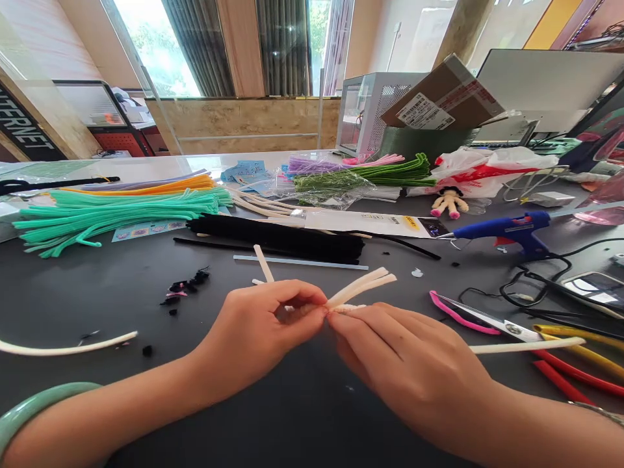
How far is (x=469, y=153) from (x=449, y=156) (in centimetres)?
3.9

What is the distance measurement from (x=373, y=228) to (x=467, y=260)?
0.493 ft

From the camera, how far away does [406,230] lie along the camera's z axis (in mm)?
381

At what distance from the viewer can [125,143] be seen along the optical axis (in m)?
2.630

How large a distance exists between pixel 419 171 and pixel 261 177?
46.0 centimetres

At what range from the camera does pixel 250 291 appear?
147mm

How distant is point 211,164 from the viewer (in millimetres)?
2565

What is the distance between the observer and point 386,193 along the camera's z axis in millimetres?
497

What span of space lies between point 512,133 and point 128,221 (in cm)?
140.2

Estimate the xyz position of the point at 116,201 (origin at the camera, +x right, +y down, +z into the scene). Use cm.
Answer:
(-40.5, -8.9, 39.8)

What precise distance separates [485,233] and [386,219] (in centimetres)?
14.9

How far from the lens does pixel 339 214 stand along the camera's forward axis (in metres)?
0.410

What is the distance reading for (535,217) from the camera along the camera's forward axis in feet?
0.952

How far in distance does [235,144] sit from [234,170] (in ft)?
6.373

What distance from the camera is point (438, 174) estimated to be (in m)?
0.504

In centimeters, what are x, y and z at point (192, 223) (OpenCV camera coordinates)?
(-23.0, -2.6, 37.9)

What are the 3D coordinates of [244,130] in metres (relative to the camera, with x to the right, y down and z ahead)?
(-0.709, -1.451, 2.112)

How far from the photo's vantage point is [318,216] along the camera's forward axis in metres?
0.402
